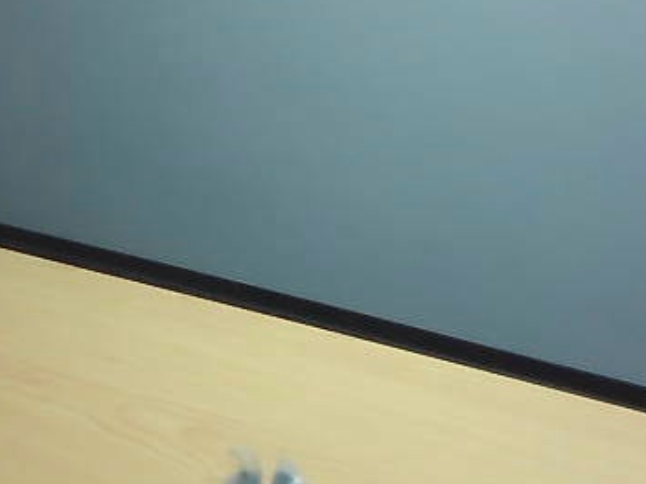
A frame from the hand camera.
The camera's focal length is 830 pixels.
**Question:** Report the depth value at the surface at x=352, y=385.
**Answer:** 78 cm.

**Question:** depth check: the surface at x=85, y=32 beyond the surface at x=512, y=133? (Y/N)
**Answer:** Y.

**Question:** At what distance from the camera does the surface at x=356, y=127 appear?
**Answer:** 182 cm.

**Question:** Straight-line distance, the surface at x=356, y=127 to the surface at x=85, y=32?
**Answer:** 75 cm.

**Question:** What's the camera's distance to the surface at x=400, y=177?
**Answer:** 182 cm.

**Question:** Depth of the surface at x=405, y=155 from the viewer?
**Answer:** 179 cm.

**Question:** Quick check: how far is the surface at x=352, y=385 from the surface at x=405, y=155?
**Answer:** 107 cm.

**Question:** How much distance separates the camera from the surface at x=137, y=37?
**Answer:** 199 cm.

